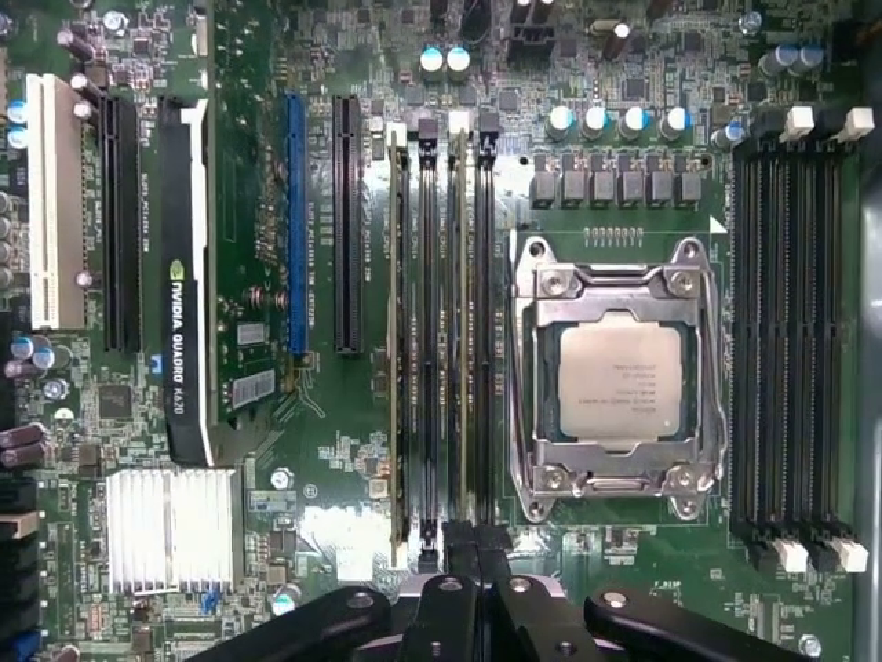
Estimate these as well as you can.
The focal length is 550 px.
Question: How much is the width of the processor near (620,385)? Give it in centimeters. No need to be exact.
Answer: 4 cm

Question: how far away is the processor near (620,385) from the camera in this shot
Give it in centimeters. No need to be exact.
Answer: 19 cm

